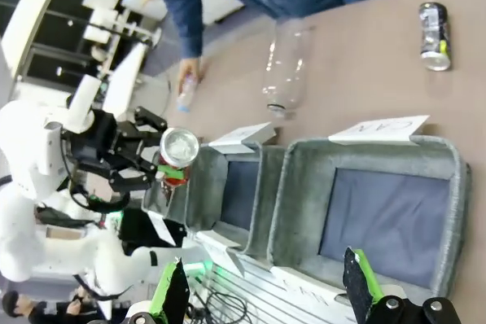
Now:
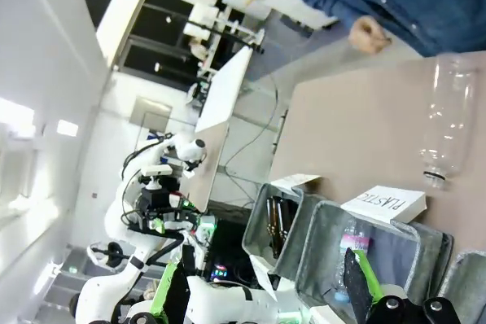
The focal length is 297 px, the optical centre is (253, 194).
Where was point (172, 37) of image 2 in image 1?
[73, 42]
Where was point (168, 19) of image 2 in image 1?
[69, 23]
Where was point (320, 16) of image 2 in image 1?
[211, 11]
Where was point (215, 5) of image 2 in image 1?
[114, 8]
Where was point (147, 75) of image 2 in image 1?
[49, 83]
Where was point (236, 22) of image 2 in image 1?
[134, 24]
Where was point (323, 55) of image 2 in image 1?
[214, 48]
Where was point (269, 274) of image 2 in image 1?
[165, 220]
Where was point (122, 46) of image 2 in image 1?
[25, 55]
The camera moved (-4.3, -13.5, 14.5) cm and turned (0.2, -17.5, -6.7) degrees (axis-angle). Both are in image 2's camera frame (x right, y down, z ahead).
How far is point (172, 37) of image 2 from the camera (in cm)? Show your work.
Match in image 1: (73, 42)
Lens distortion: too large to triangulate
Depth by eye: about 466.3 cm
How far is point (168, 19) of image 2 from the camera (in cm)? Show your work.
Match in image 1: (69, 23)
Lens distortion: too large to triangulate
Depth by eye: about 450.8 cm
